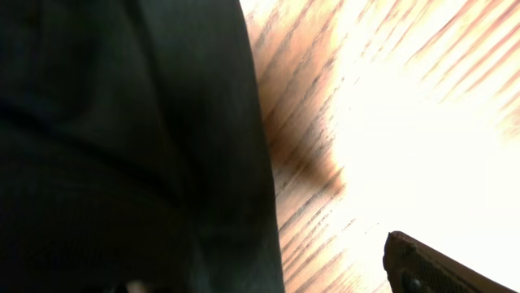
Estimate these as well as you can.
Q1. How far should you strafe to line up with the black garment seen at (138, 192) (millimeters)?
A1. 47 millimeters to the left, approximately.

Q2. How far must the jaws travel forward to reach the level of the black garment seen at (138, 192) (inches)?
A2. About 0.6 inches along the axis.

